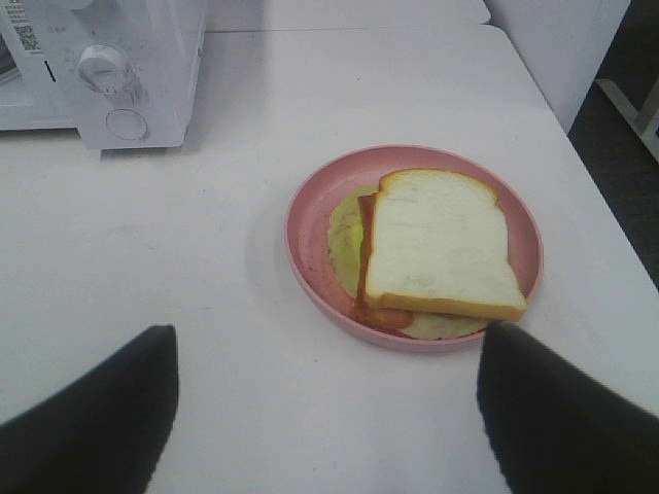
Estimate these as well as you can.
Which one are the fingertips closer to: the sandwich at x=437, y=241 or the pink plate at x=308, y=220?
sandwich
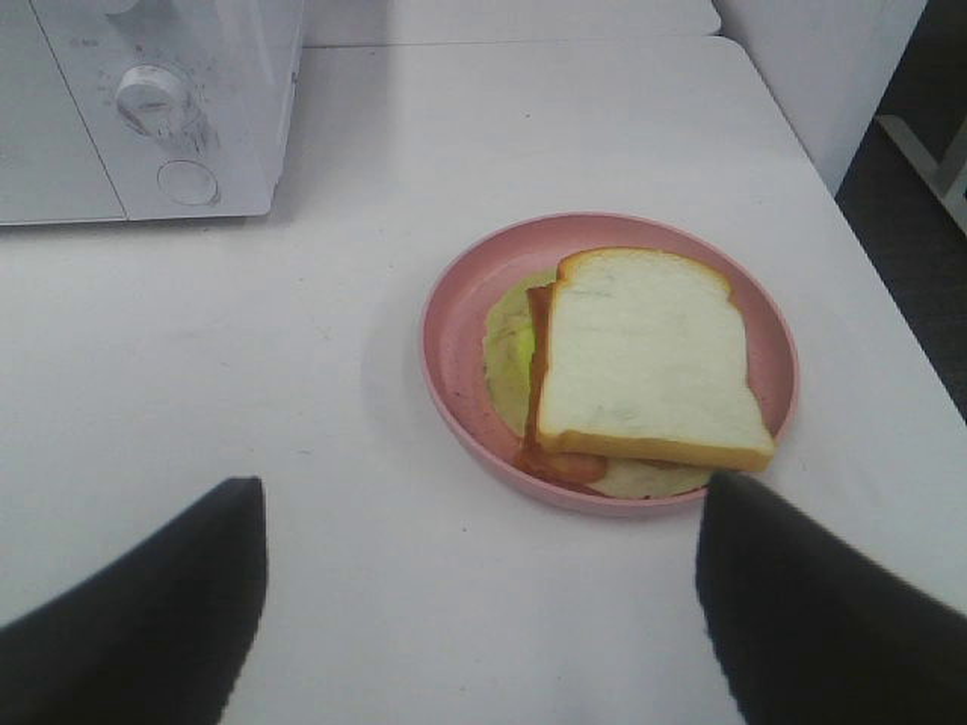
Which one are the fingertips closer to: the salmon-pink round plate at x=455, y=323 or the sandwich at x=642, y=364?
sandwich
